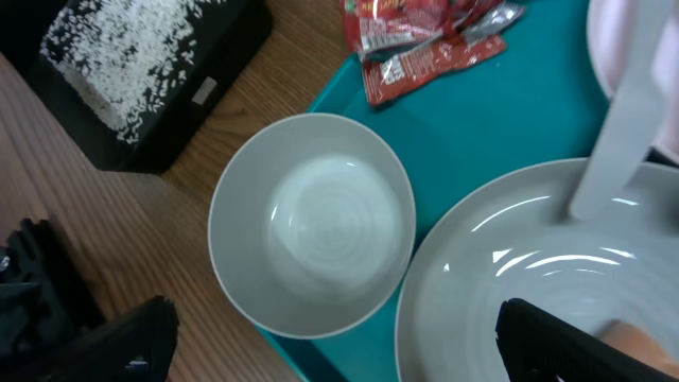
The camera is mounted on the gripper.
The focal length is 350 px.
### To avoid crossing, the arm entering from the image's left edge should take which object, the white utensil near (634,116) or the red wrapper near (395,75)?
the red wrapper

### If I push the white utensil near (634,116) from its left side, will it move away from the centre or toward the centre of the photo?
away from the centre

